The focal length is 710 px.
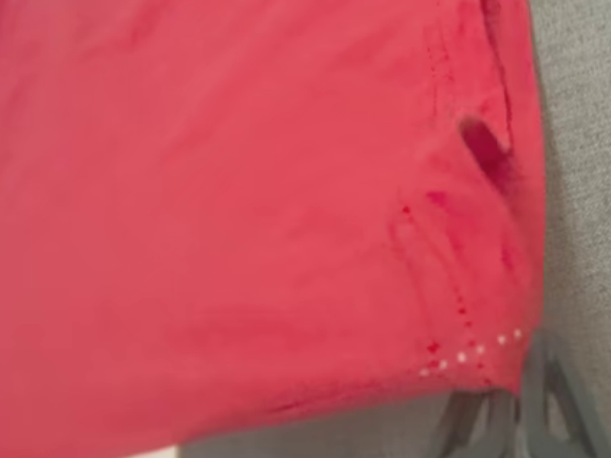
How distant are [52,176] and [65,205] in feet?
0.065

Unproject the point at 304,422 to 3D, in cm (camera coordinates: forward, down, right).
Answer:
(16.5, 4.4, -0.1)

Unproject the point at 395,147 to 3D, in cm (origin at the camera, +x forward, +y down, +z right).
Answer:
(19.9, -2.2, 2.4)

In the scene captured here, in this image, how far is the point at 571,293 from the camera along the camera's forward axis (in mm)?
146

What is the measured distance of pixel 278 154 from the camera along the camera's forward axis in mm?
223

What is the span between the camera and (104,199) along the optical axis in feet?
0.832

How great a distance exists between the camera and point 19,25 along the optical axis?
0.369m

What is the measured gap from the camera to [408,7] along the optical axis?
0.234 meters

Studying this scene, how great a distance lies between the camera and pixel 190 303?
20.2 centimetres

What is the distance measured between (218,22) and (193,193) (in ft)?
0.283

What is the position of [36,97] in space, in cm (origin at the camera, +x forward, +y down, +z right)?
(32.0, -4.8, -9.6)

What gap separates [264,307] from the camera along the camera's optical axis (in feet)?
0.614

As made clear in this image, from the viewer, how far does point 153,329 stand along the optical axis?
0.663 feet

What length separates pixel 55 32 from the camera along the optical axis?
1.146 ft

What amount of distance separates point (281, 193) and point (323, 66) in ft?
0.165
